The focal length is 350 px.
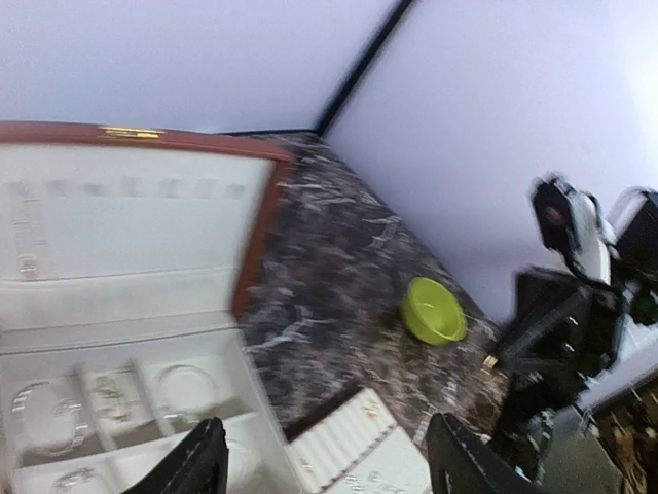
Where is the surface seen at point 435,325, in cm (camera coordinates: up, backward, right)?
(-12.8, -55.5, 19.0)

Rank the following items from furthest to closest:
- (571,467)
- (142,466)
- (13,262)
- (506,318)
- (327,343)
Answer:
(506,318), (571,467), (327,343), (142,466), (13,262)

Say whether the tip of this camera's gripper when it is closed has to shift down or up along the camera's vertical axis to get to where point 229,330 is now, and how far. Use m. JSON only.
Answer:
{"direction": "down", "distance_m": 0.024}

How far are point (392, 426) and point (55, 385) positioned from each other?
1.184 feet

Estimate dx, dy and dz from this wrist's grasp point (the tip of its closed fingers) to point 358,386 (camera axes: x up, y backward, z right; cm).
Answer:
(-11.9, -32.6, 4.5)

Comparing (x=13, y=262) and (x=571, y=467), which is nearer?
(x=13, y=262)

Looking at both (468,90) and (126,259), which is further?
(468,90)

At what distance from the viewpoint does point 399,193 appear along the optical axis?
83.5 cm

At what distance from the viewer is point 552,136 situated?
0.576 meters

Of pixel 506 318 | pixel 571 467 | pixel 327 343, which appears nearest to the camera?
pixel 327 343

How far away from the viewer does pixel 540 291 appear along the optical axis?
0.216 meters

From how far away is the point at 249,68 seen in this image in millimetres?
575

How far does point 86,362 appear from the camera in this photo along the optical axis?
0.247 meters

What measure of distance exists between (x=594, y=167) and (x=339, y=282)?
551mm

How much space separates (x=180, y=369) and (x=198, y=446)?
0.276 meters

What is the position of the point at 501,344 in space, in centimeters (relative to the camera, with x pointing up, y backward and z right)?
(-6.1, -20.0, 11.6)

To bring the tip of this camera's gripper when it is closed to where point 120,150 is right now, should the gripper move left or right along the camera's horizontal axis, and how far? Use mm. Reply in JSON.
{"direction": "left", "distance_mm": 125}

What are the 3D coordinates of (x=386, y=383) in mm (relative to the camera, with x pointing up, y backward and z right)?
(-180, -443, 88)

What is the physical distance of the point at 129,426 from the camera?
0.254m

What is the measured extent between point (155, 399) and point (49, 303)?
13.0cm

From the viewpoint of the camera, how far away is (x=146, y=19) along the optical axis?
1.191 ft

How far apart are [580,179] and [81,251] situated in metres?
0.783

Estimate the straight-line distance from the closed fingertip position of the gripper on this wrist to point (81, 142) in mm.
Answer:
188

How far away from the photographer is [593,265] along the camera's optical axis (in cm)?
20.8

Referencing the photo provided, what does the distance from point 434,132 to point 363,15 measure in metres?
0.304

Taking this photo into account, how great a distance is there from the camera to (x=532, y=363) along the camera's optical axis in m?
0.192

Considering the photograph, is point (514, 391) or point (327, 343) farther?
point (514, 391)
